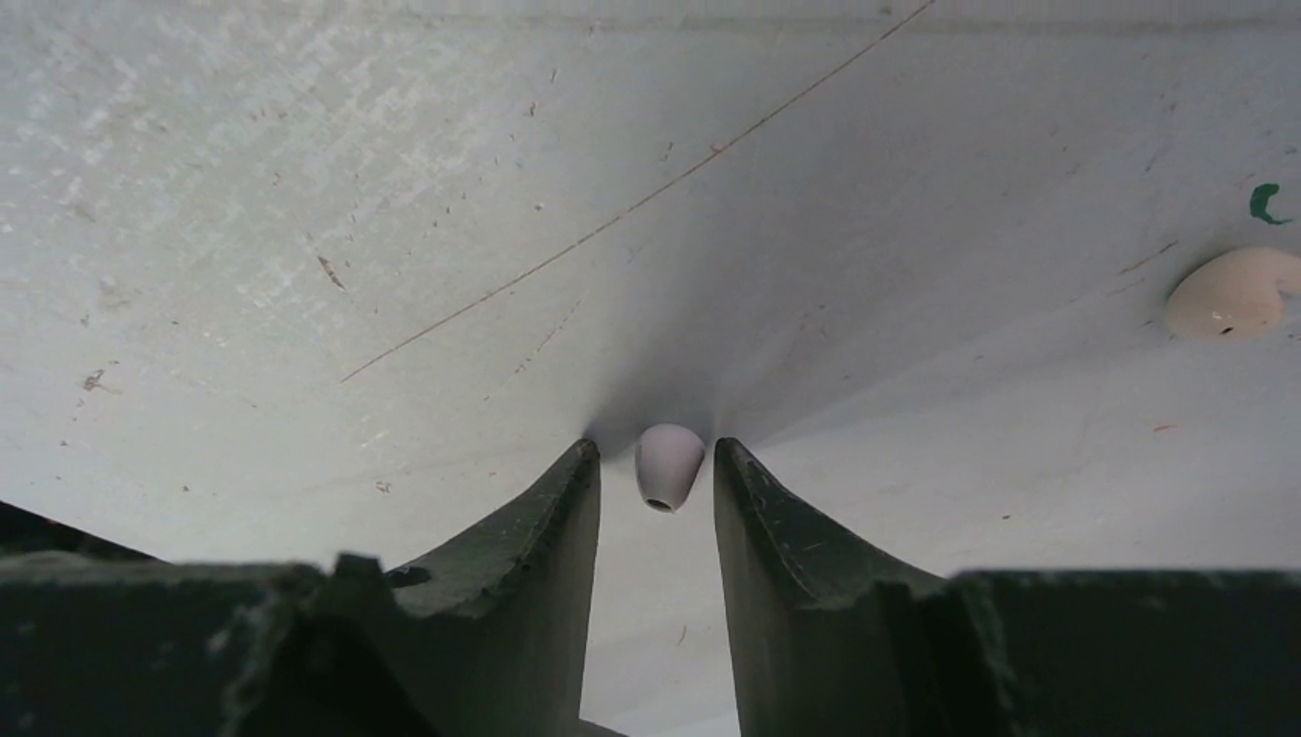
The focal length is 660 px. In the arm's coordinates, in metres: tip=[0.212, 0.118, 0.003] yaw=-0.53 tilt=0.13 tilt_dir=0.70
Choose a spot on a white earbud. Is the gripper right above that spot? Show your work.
White earbud: at (671, 446)
Going straight down, the gripper lands at: (652, 448)
Offset right in the picture ≈ 0.004 m
Offset up in the picture ≈ 0.005 m
Picture right, in the arm's axes = (cos(yaw), sin(yaw)) = (cos(-0.53), sin(-0.53)) = (0.863, -0.506)
Picture up, in the arm's axes = (-sin(yaw), cos(yaw)) = (0.506, 0.863)
Move = offset right × picture right + offset up × picture up = 0.004 × (0.863, -0.506) + 0.005 × (0.506, 0.863) = (0.006, 0.002) m
New position = tip + move = (0.212, 0.118) + (0.006, 0.002) = (0.218, 0.120) m
Length of the move = √(0.006² + 0.002²) = 0.006 m
Lined up (within 0.02 m)? 0.006 < 0.02, so yes
